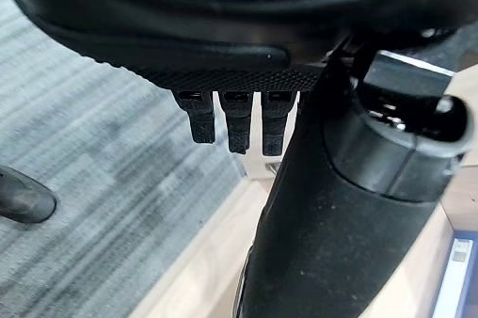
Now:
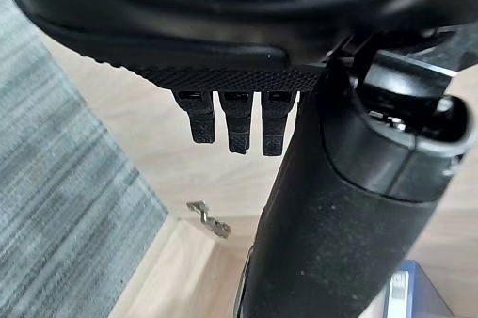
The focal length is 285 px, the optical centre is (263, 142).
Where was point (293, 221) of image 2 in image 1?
on the gripper
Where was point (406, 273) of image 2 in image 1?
[469, 241]
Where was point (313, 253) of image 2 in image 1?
on the gripper
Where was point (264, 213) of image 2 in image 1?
on the gripper
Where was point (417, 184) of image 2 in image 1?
on the gripper
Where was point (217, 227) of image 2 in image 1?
hidden
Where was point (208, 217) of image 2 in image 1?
hidden
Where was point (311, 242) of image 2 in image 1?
on the gripper
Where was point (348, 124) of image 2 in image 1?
on the gripper
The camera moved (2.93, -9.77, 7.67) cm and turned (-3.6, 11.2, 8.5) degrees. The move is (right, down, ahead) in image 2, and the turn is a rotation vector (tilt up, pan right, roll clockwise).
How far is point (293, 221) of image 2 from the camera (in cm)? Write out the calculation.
Same point in image 1: it moves with the camera, so can't triangulate
Depth by eye ≈ 5.6 cm
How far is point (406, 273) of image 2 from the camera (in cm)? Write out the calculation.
Same point in image 1: (469, 241)
Lens distortion: small
Corrected for the turn = (469, 241) rotated by (3.6, -11.2, -8.5) degrees = (401, 188)
Shift in y = 188 − 273 = -85 px
Pixels from centre = 188 − 142 = 46 px
Depth = (focal length × move down − pixels from centre × move ahead) ÷ shift = (285 × (-9.77) − 46 × 7.67) ÷ (-85) = (-2784.45 − 352.82) ÷ (-85) = -3137.27 ÷ (-85) = 36.9 cm
